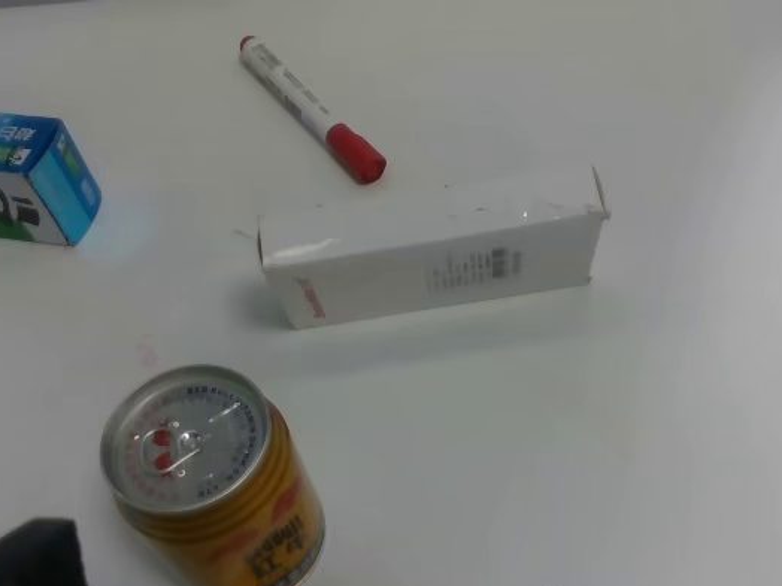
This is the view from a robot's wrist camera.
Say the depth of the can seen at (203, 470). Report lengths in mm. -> 313 mm, roughly.
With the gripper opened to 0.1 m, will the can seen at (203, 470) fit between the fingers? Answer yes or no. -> yes
